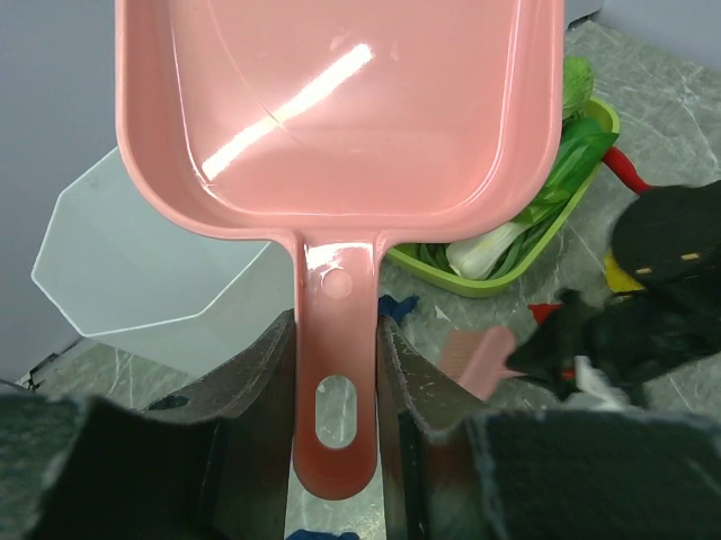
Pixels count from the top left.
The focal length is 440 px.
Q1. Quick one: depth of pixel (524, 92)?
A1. Roughly 6.0 inches.

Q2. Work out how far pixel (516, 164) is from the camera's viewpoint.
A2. Approximately 5.9 inches.

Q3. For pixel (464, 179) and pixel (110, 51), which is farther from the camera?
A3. Pixel (110, 51) is farther.

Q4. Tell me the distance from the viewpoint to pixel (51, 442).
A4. The camera is 1.3 inches from pixel (51, 442).

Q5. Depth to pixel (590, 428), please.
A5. Roughly 1.3 inches.

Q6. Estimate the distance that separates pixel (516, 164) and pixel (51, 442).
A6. It comes to 5.9 inches.

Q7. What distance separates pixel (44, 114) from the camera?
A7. Its depth is about 17.8 inches.

